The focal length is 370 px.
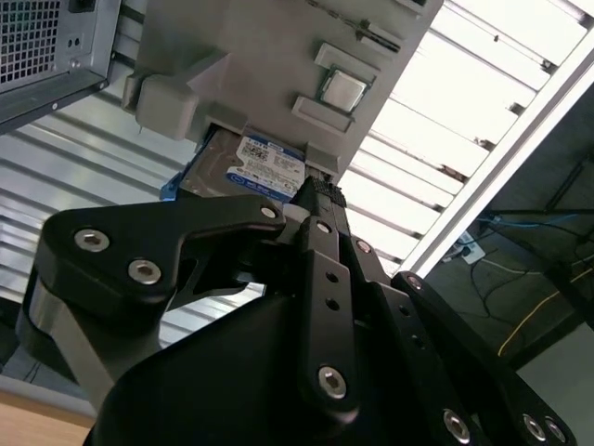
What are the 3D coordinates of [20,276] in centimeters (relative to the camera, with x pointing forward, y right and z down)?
(47.9, -36.2, 7.4)

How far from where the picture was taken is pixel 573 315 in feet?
5.21

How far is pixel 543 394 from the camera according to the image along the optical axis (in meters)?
1.62

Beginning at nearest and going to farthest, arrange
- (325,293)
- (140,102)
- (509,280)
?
(325,293), (140,102), (509,280)

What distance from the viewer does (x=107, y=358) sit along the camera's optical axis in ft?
0.22

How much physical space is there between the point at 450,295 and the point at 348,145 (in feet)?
4.59

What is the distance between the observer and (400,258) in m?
0.44

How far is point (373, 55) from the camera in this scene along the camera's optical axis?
31.3 cm

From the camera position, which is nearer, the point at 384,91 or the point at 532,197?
the point at 384,91

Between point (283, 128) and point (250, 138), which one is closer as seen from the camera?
point (250, 138)

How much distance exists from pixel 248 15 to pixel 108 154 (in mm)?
203

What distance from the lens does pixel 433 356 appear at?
85 millimetres

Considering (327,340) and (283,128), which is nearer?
(327,340)

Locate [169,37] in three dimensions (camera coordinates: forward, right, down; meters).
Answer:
(0.315, -0.109, -0.158)

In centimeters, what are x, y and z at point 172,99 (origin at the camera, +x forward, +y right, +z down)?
(20.5, -6.9, -6.7)

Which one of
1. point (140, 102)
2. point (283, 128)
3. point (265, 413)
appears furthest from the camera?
point (283, 128)

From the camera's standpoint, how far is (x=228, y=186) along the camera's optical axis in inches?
9.70

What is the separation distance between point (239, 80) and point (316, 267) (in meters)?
0.28

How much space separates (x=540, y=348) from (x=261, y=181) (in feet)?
6.29

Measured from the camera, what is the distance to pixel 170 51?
1.052 feet

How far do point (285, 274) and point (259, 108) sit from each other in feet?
0.85

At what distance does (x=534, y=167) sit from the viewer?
124.1 cm

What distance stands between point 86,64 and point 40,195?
17.9 centimetres
